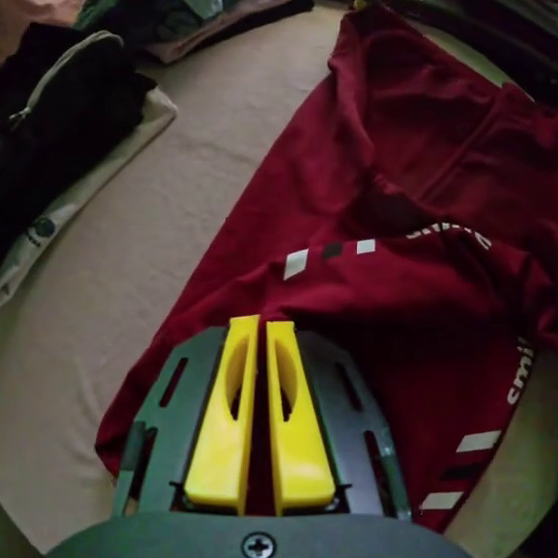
What's the distance to the surface at (364, 75) from the camera position, in inches? Format: JSON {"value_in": 14.0}
Compare the depth of the surface at (115, 104) and the surface at (474, 225). Which is farther? Format: JSON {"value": "surface at (115, 104)"}
Which is nearer to us in this shot, the surface at (413, 89) or the surface at (78, 129)? Format: JSON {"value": "surface at (78, 129)"}
Now find how far the surface at (394, 339) is from the surface at (115, 104). Use inches. Format: JSON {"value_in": 17.4}
Find the distance between the surface at (394, 339) and the camera. Use inches. Format: JSON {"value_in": 9.5}
what is distance of the surface at (141, 291) to the camera
Use inches. Format: JSON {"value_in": 11.5}
